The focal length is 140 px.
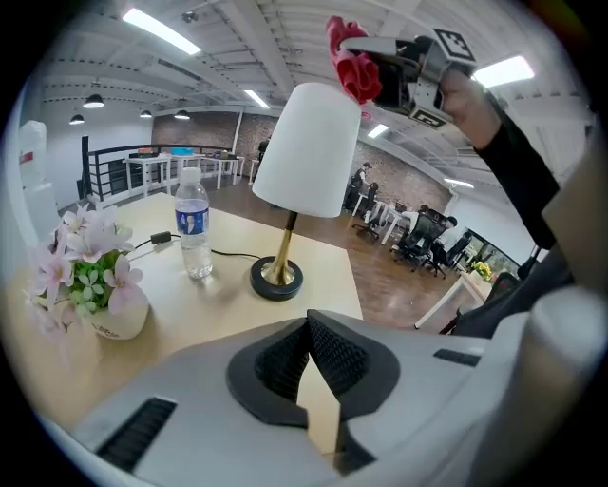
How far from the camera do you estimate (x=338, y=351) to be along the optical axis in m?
0.070

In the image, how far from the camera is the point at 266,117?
12.197 ft

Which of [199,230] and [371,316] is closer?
[199,230]

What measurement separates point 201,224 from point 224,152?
161.62 inches

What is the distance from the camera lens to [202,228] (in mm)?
227

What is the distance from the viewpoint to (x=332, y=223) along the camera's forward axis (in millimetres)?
3162

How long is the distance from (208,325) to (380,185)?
5248 millimetres

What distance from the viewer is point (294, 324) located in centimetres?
9.4

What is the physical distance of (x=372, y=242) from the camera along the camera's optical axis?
114.45 inches

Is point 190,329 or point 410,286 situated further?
point 410,286

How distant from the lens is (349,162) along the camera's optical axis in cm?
18.9

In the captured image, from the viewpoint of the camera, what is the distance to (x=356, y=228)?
331.9cm

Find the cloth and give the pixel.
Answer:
(353, 66)

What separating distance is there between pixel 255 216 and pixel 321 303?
233.5 centimetres

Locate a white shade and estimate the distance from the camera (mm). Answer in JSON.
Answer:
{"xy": [310, 150], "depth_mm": 159}

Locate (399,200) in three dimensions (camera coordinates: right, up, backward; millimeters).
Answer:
(3260, 1441, -4310)

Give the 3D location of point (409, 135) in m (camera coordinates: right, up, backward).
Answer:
(2.794, 2.837, -2.764)

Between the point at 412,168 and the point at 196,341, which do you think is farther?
the point at 412,168

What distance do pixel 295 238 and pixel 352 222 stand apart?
3.406 meters
